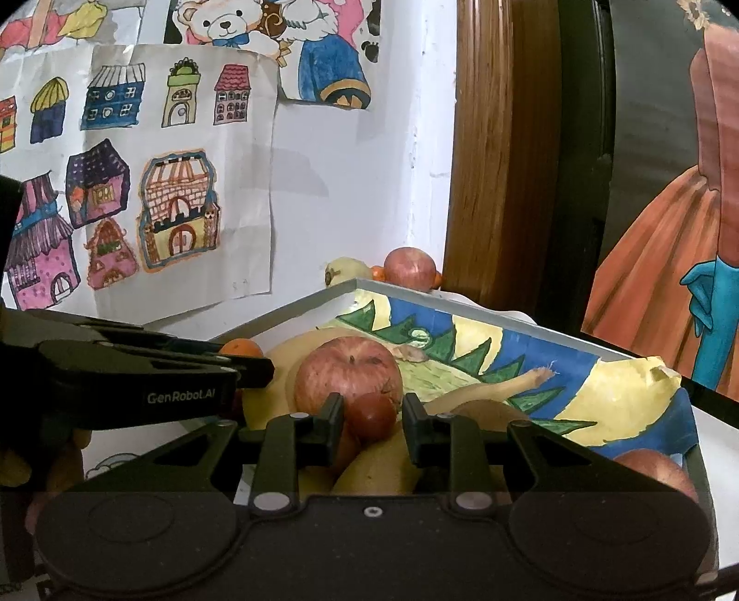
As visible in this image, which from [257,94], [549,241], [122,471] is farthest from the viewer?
[549,241]

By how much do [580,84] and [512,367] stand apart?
498 millimetres

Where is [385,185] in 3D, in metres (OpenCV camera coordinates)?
(0.016, -0.177, 0.435)

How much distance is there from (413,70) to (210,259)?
14.46 inches

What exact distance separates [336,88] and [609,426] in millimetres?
426

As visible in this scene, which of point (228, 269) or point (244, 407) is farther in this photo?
point (228, 269)

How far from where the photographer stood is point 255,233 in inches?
12.97

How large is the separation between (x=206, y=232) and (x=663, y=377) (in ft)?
1.427

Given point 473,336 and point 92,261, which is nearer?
point 92,261

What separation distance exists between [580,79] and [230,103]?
0.537 m

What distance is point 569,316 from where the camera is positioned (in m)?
0.564

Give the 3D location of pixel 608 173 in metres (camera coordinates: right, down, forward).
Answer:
(0.383, -0.236, 0.428)

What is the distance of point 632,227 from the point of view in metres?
0.430

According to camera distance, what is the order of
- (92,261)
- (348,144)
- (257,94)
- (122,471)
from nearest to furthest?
(122,471), (92,261), (257,94), (348,144)

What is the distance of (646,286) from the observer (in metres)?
0.440

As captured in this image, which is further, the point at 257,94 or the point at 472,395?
the point at 257,94

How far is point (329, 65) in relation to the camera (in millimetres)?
307

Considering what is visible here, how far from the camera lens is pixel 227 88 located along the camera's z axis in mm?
247

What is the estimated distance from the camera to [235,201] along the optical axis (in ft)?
0.986

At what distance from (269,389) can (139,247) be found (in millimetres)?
174

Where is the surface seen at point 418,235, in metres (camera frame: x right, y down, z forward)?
(0.064, -0.120, 0.485)

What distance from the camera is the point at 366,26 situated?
1.017ft

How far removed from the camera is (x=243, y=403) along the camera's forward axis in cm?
20.7
